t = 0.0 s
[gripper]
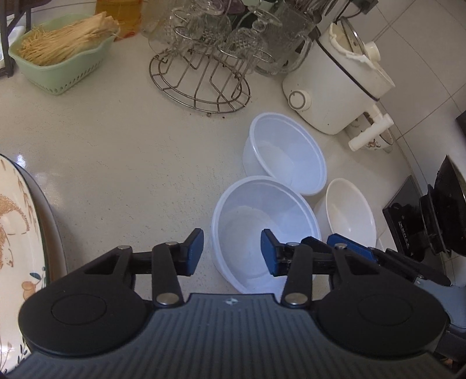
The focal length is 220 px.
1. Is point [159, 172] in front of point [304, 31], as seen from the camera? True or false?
True
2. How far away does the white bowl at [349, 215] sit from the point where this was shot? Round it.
Its depth is about 30cm.
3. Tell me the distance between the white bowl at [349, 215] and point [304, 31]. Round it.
Straight line: 33cm.
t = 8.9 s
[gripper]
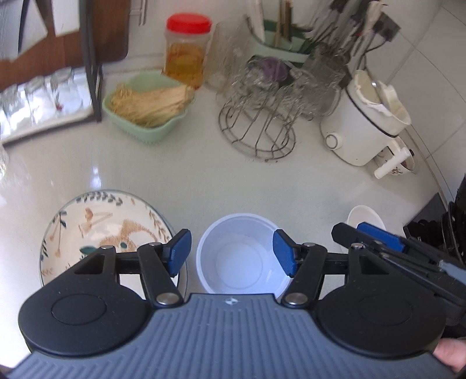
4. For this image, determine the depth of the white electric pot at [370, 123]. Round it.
The white electric pot at [370, 123] sits about 37cm away.
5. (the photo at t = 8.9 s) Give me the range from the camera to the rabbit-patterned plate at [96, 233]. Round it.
Roughly 23cm from the viewpoint.
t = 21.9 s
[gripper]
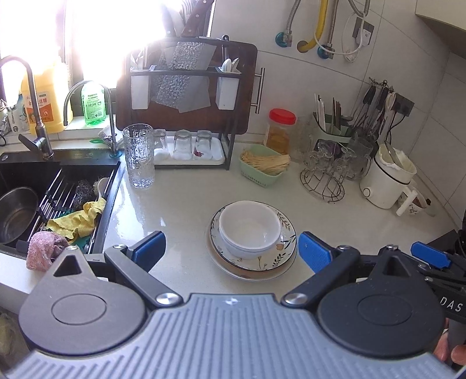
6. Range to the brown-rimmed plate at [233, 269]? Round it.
It's about 39cm away.
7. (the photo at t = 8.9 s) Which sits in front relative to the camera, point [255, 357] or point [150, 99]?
The nearer one is point [255, 357].
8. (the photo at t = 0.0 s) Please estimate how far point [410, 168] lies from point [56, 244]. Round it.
105cm
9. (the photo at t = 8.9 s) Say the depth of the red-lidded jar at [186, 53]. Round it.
37cm or so.
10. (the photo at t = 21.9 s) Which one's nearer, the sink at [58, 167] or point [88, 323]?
That would be point [88, 323].
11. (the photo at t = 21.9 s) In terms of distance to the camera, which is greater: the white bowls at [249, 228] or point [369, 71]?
Probably point [369, 71].
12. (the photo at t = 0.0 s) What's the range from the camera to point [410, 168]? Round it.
The depth is 69cm.
